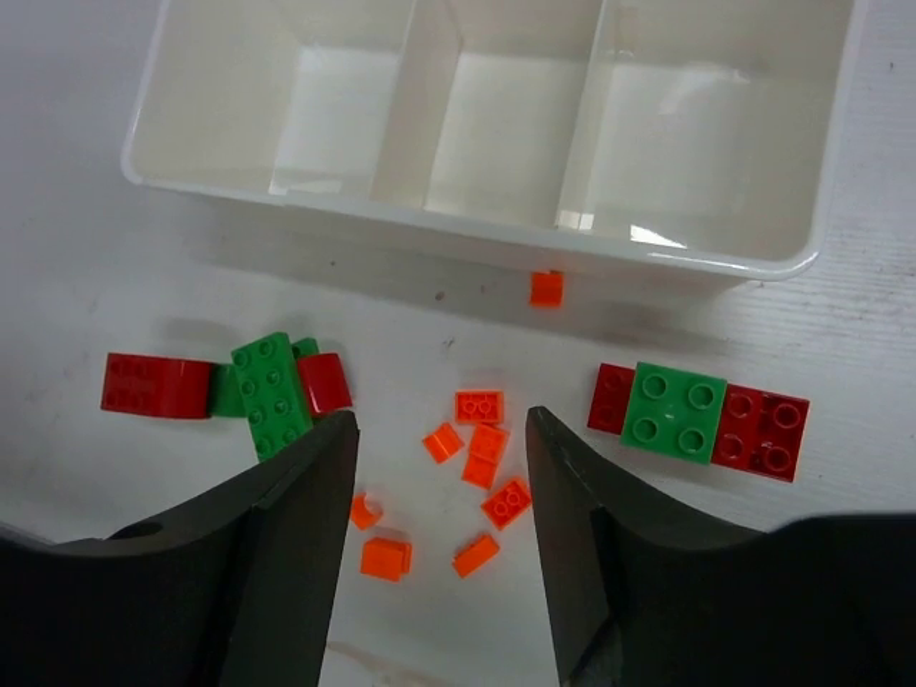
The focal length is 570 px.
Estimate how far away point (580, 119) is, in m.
0.24
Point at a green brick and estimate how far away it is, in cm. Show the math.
Pixel: (676, 407)
Opposite edges: (628, 403), (718, 423)
Apparent span = sqrt((718 - 628)^2 + (423 - 403)^2) = 92 px
Physical span ≈ 3.1 cm
Distance = focal length * physical span / apparent span = 570 * 3.1 / 92 = 19.2 cm
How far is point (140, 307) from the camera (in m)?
0.37
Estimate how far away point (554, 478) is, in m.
0.10
